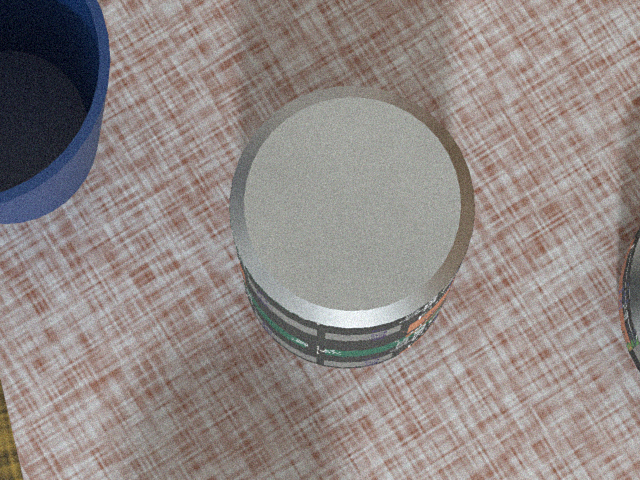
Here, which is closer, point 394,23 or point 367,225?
point 367,225

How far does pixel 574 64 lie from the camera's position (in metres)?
0.761

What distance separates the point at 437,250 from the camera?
62.9 centimetres

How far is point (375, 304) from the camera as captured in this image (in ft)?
2.055

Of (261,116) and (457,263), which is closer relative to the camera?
(457,263)

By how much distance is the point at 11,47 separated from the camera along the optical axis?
0.753m

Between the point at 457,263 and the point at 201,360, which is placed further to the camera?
the point at 201,360

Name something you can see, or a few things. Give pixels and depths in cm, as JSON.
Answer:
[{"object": "can", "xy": [350, 224], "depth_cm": 63.0}]

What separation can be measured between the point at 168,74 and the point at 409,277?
6.46 inches

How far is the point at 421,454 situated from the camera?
742 mm

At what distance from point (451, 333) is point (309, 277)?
13.0cm

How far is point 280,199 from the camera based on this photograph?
0.631 meters

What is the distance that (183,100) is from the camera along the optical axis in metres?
0.759

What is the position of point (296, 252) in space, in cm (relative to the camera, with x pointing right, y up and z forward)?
(-0.6, -0.3, 62.8)

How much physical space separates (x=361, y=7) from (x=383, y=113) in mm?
136

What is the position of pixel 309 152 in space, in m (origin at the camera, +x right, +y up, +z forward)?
(-0.003, 0.023, 0.632)

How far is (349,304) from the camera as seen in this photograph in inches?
24.66

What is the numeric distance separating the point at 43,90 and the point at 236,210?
14.5 centimetres
